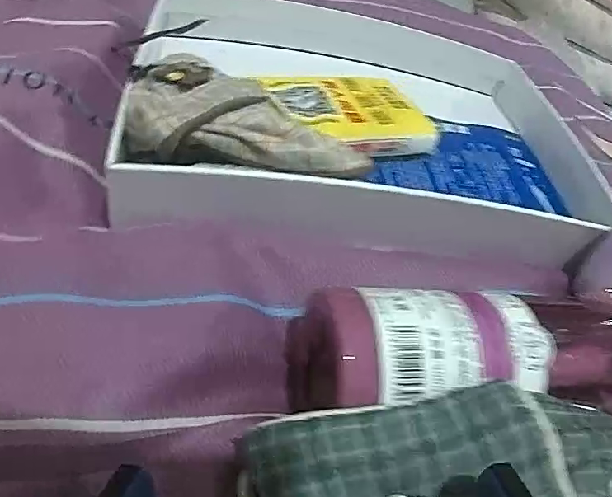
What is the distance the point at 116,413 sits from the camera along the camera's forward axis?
125mm

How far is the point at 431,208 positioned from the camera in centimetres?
20.3

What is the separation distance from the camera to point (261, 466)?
11.6 centimetres

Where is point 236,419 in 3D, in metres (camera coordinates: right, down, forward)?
(-0.021, 0.051, 0.145)

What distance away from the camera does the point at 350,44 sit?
34.0 cm

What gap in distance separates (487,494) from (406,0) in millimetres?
466

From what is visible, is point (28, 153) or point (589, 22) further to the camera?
point (589, 22)

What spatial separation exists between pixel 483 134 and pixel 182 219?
0.213m

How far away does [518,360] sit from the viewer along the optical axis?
146 mm

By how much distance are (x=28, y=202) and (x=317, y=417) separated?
0.134 m

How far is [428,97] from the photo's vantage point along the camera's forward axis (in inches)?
13.46

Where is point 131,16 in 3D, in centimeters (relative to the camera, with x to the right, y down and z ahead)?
(-11.1, -15.5, 29.3)

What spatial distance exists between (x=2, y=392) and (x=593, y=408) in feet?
0.601

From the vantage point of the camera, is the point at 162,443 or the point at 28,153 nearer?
the point at 162,443

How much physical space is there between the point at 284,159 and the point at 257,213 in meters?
0.023

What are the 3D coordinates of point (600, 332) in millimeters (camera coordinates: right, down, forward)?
(109, 27, 164)

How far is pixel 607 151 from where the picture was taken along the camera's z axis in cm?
35.2

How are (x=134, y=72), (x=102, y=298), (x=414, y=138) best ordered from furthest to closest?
(x=414, y=138) → (x=134, y=72) → (x=102, y=298)

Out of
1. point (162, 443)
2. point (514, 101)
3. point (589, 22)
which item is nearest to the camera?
point (162, 443)

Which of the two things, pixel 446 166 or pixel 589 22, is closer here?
pixel 446 166

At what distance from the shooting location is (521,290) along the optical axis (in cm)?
21.8

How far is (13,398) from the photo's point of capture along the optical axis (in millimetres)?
114

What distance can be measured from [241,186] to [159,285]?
1.88 inches
